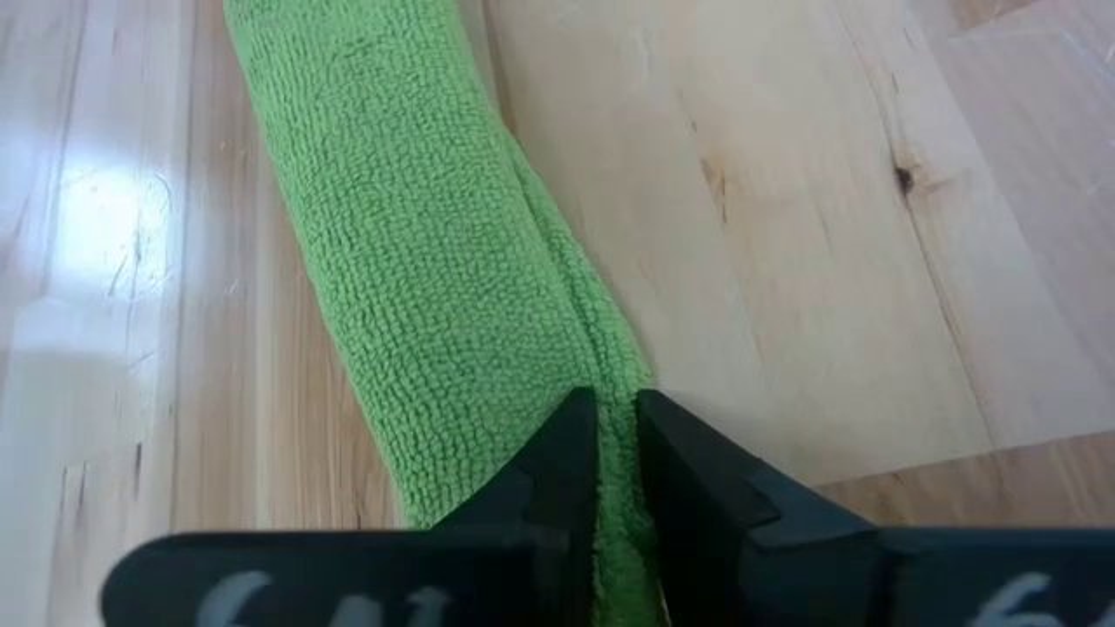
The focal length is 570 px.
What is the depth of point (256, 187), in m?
0.12
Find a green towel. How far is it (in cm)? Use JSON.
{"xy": [474, 319], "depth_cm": 10.0}
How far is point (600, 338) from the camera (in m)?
0.10
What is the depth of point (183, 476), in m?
0.12
